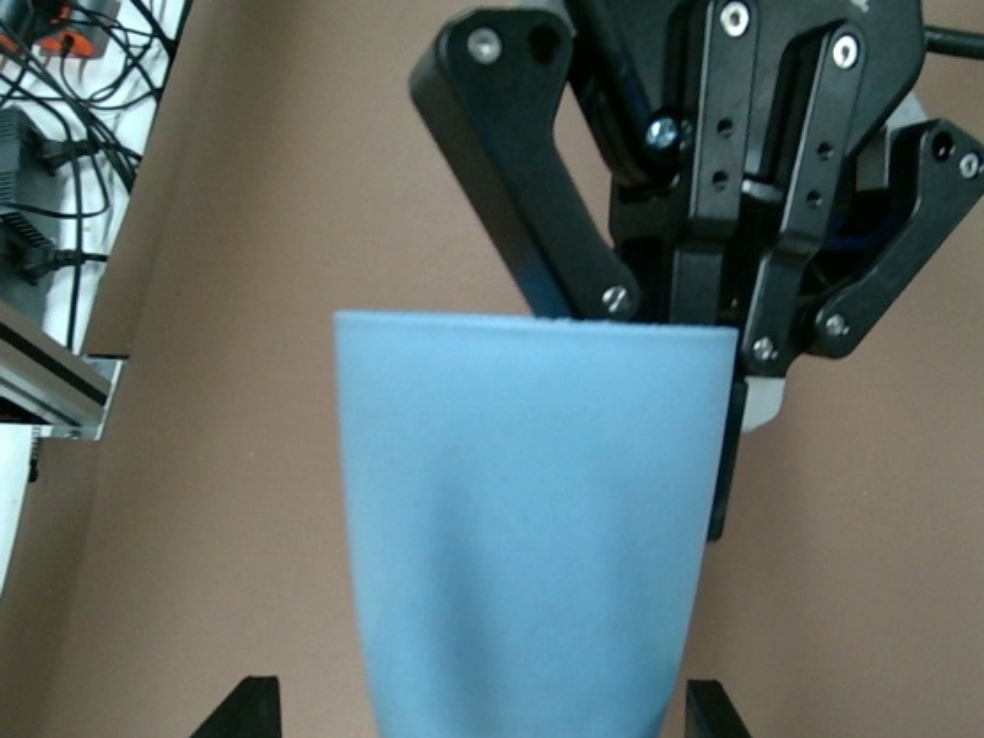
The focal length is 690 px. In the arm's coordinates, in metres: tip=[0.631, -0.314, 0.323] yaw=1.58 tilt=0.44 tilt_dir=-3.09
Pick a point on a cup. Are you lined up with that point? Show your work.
Cup: pixel (524, 584)
Spot straight below the gripper: (486, 691)
Gap right in the picture ≈ 0.011 m
Gap up in the picture ≈ 0.020 m
Picture right, in the arm's axes = (cos(yaw), sin(yaw)) = (cos(1.58), sin(1.58)) = (-0.009, 1.000)
Picture up, in the arm's axes = (-sin(yaw), cos(yaw)) = (-1.000, -0.009)
Move = gap right × picture right + gap up × picture up = 0.011 × (-0.009, 1.000) + 0.020 × (-1.000, -0.009) = (-0.020, 0.011) m
New position = tip + move = (0.631, -0.314) + (-0.020, 0.011) = (0.611, -0.303) m
Length of the move = √((-0.020)² + 0.011²) = 0.023 m
Lined up (within 0.02 m)? 0.023 ≥ 0.02, so no
